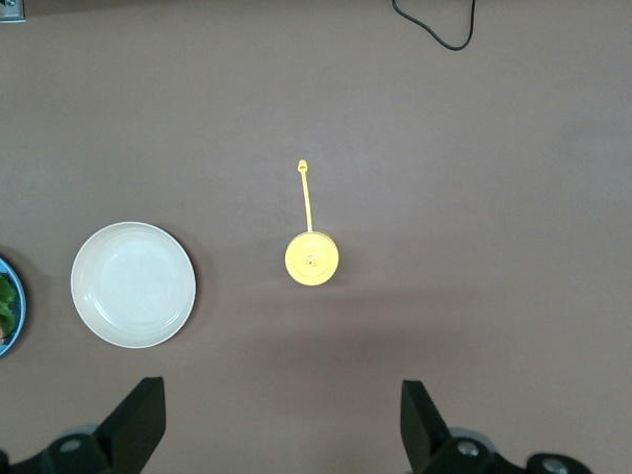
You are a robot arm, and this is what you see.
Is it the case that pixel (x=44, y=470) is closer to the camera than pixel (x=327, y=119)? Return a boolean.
true
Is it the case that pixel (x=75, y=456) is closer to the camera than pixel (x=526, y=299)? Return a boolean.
true
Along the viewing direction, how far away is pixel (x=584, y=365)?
about 63 centimetres
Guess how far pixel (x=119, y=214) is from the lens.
about 64 centimetres
